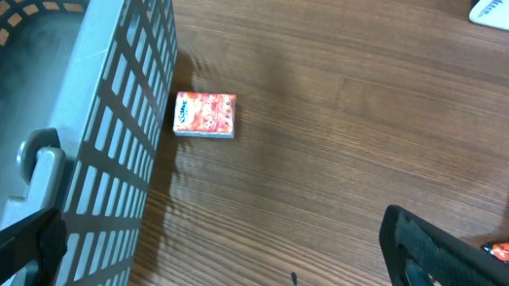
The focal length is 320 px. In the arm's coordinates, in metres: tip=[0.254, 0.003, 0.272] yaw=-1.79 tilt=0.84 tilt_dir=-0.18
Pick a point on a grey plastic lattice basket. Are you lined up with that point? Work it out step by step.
Grey plastic lattice basket: at (26, 66)
Spot straight below the gripper: (231, 234)
Error right in the image ≈ -0.271 m
Error up in the image ≈ 0.203 m
Image right, in the arm's axes = (cos(yaw), sin(yaw)) = (cos(-1.79), sin(-1.79)) = (-0.217, -0.976)
Image up, in the arm's axes = (-sin(yaw), cos(yaw)) = (0.976, -0.217)
Move = error right * image right + error up * image up = -0.271 * (-0.217, -0.976) + 0.203 * (0.976, -0.217) = (0.257, 0.220) m
Goal = tip + move = (0.254, 0.003) + (0.257, 0.220) = (0.511, 0.223) m
Distance to move = sqrt(0.257^2 + 0.220^2) = 0.338 m
Lined up (within 0.02 m)? 0.338 >= 0.02, so no
